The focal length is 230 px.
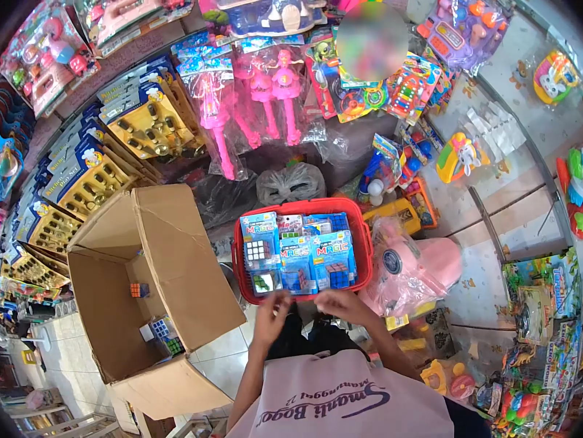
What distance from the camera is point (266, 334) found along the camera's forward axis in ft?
1.366

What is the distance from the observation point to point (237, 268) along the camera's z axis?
25.37 inches

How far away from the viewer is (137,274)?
734mm

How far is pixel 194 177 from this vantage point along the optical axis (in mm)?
1074

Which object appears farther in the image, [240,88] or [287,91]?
[240,88]

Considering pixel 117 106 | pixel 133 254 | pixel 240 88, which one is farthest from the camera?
pixel 133 254

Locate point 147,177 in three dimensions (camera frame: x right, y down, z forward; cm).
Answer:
(-58.7, -17.3, 77.0)

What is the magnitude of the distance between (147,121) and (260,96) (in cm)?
33.7

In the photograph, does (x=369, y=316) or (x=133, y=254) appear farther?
(x=133, y=254)

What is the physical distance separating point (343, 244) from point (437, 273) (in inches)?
22.25

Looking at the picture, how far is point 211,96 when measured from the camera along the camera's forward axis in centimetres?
47.8

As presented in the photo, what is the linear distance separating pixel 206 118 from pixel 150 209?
274 mm

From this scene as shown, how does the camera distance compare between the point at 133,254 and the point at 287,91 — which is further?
the point at 133,254

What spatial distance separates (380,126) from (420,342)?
115.5 centimetres

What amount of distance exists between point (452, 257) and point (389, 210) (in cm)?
41.0

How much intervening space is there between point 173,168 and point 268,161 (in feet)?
2.025

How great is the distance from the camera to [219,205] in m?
1.066

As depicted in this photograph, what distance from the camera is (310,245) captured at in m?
0.623

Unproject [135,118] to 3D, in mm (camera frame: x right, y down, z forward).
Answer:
(-434, -282, 465)

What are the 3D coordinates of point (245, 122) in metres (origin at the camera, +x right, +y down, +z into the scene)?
(-0.157, -0.325, 0.698)

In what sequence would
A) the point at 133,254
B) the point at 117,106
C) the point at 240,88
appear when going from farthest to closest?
the point at 133,254 → the point at 240,88 → the point at 117,106

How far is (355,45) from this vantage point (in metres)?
0.427

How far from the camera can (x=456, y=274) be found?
83.9 cm
